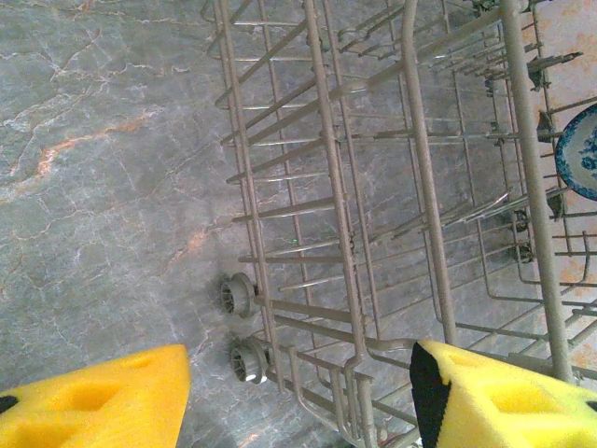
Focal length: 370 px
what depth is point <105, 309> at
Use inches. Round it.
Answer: About 10 inches
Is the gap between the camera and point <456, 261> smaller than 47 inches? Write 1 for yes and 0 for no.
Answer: 1
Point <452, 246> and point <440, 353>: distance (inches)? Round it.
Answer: About 17 inches
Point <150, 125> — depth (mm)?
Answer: About 281 millimeters
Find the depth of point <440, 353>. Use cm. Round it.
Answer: About 8 centimeters
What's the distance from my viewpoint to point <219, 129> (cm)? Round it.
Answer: About 31 centimeters
